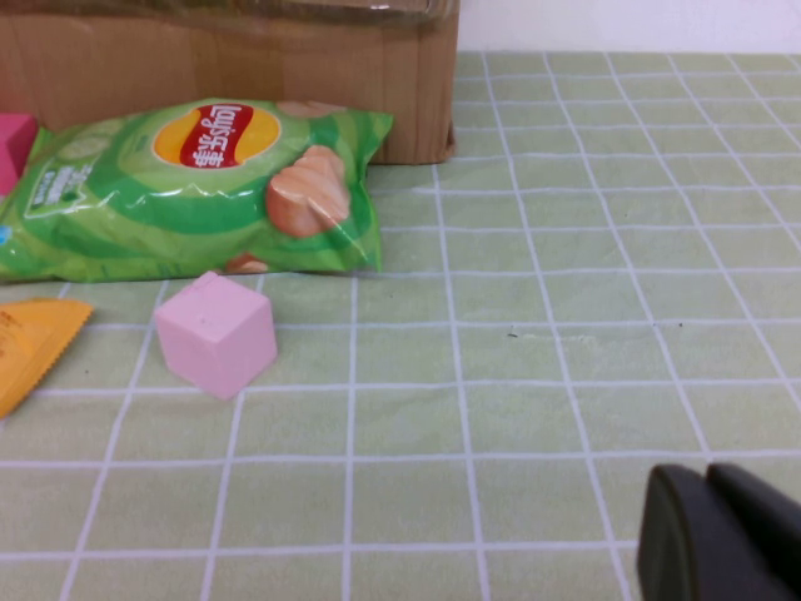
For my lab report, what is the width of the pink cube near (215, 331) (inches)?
Somewhere near 2.2 inches.
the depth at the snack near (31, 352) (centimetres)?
It's roughly 33.3 centimetres from the lens.
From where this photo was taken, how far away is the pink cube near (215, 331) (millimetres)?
Depth: 317 millimetres.
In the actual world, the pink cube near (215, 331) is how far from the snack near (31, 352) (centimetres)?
They're about 8.5 centimetres apart.
